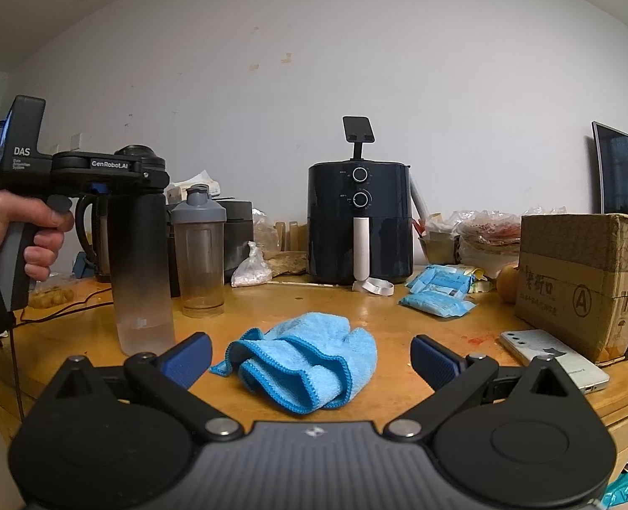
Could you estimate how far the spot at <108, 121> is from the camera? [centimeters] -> Looks like 120.2 cm.
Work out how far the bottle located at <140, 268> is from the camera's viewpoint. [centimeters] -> Around 29.9 cm.
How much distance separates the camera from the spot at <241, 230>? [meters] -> It's about 0.773 m away.
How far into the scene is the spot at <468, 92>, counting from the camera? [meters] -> Maybe 1.008 m.
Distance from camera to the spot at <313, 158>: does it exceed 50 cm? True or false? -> True.
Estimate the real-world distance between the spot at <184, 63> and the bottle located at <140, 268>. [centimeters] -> About 127.9 cm, straight-line.
